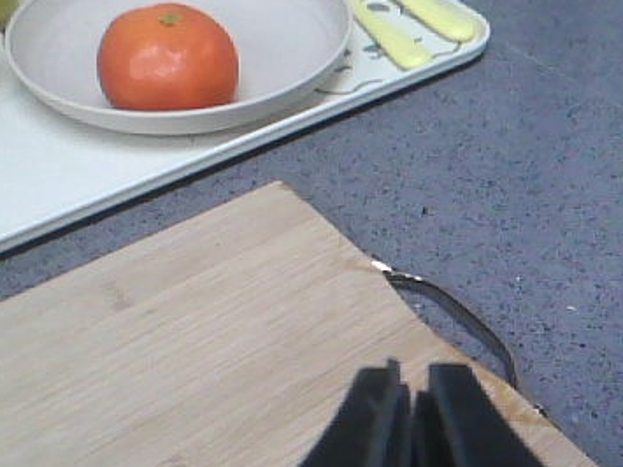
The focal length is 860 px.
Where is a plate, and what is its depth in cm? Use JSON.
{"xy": [288, 18], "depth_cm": 57.3}
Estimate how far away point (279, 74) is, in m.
0.522
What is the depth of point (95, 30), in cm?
55.3
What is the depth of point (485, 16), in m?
0.593
